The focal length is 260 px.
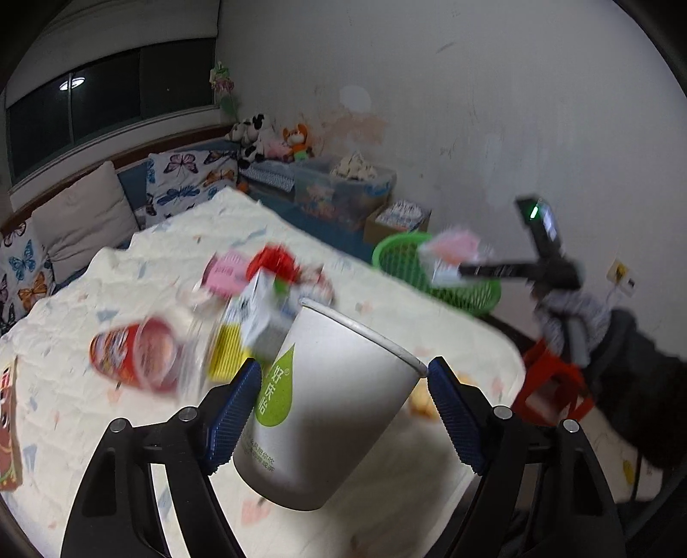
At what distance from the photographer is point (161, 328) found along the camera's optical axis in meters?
0.23

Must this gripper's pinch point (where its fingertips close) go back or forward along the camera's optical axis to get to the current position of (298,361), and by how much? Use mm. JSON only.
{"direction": "back", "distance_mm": 28}

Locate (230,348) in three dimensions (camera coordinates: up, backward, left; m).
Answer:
(-0.051, -0.221, 0.102)

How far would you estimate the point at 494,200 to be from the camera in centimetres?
88.8

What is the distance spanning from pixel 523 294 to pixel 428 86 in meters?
0.98

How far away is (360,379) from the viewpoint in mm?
95

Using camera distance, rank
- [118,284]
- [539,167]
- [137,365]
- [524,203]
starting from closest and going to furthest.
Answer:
[137,365], [524,203], [118,284], [539,167]

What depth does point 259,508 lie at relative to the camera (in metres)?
0.16

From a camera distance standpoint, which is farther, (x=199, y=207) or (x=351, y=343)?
(x=199, y=207)

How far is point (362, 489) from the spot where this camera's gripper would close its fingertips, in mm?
141

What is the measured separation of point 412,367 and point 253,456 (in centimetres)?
7.9

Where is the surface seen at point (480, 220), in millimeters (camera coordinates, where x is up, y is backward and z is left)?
(298, -971, -576)

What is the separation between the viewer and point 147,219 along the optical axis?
3.789 feet

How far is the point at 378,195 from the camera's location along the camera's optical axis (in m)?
1.08

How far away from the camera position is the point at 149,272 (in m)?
0.38

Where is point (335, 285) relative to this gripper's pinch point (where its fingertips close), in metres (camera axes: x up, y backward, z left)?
(0.045, -0.251, 0.009)

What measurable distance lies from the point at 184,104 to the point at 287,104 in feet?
3.87

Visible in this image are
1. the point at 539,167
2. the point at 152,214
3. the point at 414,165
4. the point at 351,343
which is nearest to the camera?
the point at 351,343

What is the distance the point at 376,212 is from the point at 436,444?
1.00 meters

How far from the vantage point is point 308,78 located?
3.685 feet

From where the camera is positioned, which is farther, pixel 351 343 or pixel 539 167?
pixel 539 167

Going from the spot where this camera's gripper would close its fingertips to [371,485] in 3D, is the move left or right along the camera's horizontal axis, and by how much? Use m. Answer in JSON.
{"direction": "right", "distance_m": 0.025}

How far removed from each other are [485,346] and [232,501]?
0.34 meters

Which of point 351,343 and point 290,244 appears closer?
point 351,343

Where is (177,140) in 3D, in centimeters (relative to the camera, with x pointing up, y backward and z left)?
(107.4, -136.9, 116.6)

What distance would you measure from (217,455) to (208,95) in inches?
107.41

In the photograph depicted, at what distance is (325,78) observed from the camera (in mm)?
1067
